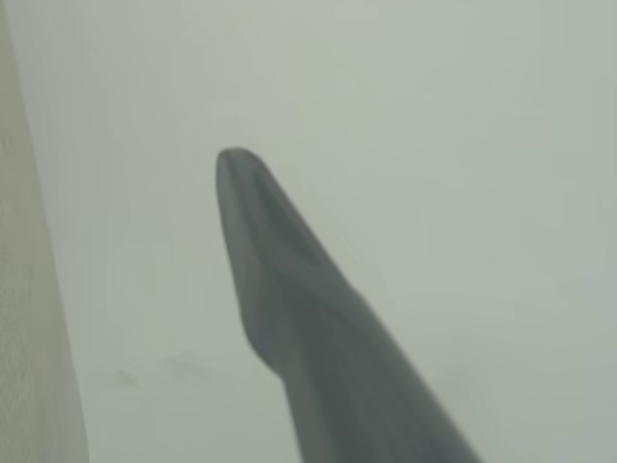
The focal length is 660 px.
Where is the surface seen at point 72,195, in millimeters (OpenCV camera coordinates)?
(-268, -37, 735)

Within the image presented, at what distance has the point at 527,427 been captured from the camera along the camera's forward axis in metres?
1.067

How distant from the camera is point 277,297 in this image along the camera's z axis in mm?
83

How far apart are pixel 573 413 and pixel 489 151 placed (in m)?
0.458

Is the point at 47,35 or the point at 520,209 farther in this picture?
the point at 520,209

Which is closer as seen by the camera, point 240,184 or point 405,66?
point 240,184

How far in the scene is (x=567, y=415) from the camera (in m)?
1.048

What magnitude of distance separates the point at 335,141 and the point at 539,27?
0.214 m

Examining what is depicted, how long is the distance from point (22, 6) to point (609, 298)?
751mm

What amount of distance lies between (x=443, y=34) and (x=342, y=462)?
63.6 centimetres

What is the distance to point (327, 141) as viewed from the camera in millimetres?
724

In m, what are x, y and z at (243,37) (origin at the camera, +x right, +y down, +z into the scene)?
(-0.059, -0.187, 0.634)

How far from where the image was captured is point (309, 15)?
0.628 meters

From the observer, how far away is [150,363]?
0.936 m

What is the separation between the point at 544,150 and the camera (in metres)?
0.759

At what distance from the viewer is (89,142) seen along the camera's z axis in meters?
0.691

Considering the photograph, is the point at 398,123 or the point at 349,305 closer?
the point at 349,305

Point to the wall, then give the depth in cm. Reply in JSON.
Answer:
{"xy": [470, 66], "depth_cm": 68.5}
